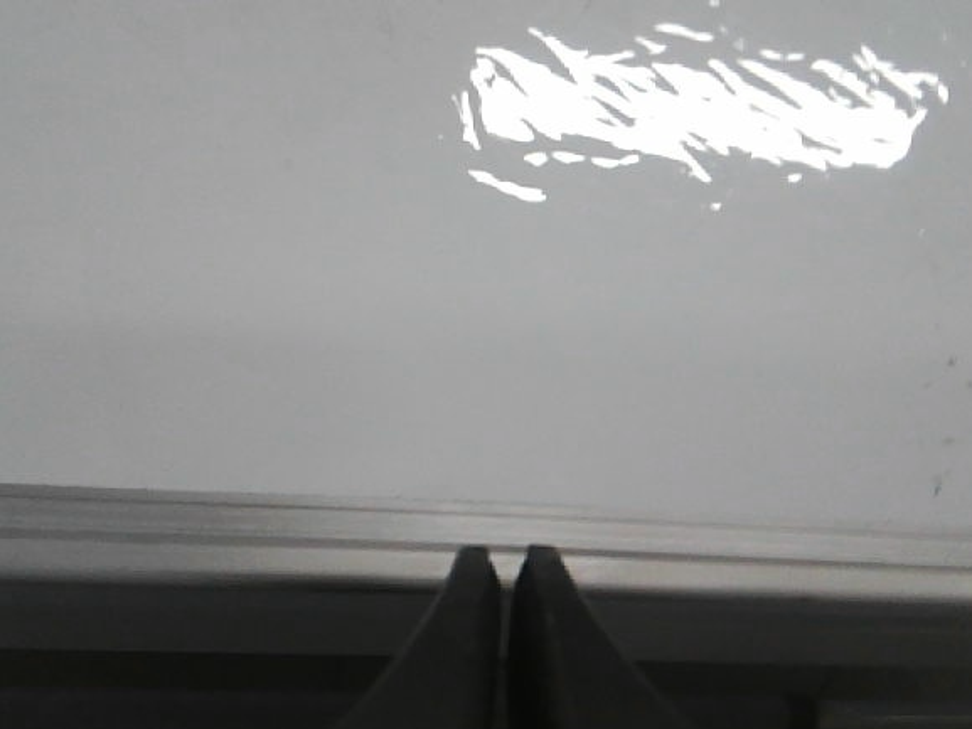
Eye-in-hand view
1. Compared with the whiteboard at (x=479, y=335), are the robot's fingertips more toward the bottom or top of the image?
bottom
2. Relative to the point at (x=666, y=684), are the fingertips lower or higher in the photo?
higher
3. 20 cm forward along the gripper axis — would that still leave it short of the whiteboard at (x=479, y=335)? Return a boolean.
false
